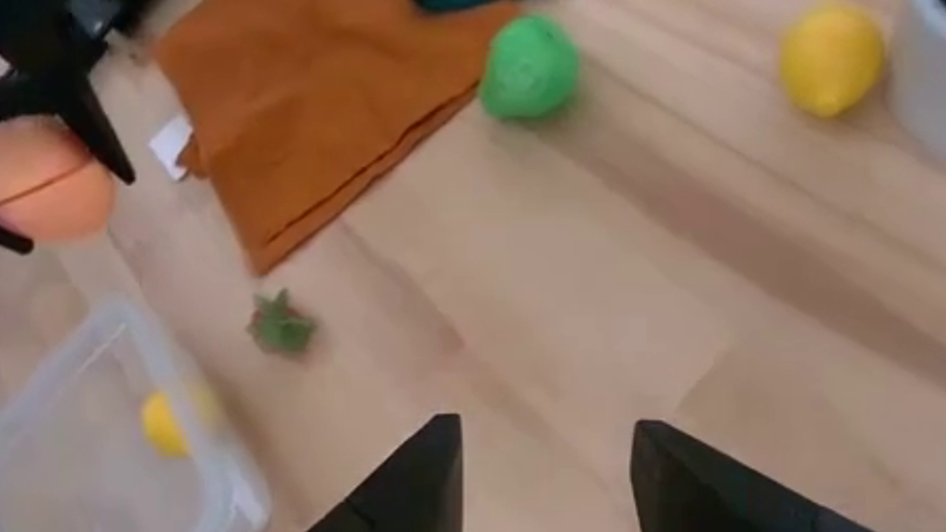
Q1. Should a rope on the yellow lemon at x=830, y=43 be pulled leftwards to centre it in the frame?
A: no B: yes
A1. B

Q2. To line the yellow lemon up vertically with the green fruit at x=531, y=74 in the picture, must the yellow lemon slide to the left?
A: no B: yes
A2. B

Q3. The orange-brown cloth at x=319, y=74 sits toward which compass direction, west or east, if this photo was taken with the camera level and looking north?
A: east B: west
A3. B

